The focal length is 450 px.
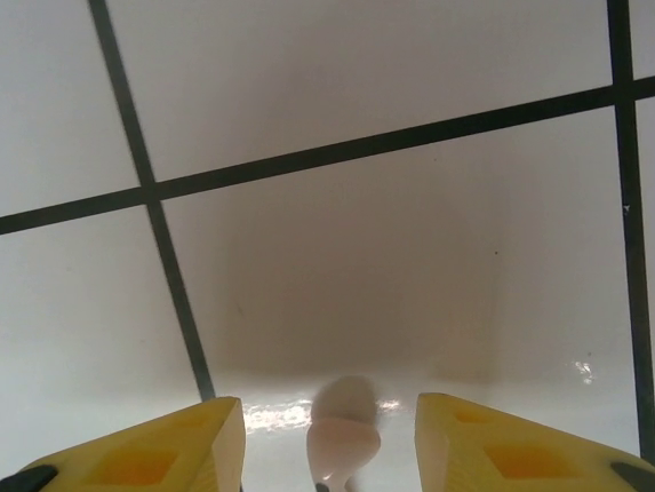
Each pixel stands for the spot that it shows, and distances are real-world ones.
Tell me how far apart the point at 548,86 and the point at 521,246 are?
0.107 feet

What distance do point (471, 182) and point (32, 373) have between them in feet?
0.37

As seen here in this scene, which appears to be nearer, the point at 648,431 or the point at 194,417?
the point at 194,417

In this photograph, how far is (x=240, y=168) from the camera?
97mm

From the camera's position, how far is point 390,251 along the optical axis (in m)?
0.10

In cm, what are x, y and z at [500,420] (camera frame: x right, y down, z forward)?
(2.9, 3.0, 7.7)

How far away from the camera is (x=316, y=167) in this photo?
0.10 metres

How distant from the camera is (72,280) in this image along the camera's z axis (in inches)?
4.10

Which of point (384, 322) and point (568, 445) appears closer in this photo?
point (568, 445)

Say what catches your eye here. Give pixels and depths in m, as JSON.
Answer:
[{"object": "tabletop", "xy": [354, 87], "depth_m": 0.092}, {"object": "pink earbud", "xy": [341, 439], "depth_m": 0.104}]

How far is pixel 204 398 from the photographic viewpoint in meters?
0.11

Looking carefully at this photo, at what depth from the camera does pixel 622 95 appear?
3.53 inches

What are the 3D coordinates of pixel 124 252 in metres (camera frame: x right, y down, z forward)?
(-0.047, 0.001, 0.102)

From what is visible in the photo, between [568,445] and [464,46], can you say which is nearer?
[568,445]

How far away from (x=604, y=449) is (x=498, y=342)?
0.04 m

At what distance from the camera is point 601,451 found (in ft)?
0.22

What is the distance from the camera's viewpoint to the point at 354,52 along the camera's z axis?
91mm

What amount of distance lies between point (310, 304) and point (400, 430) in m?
0.04
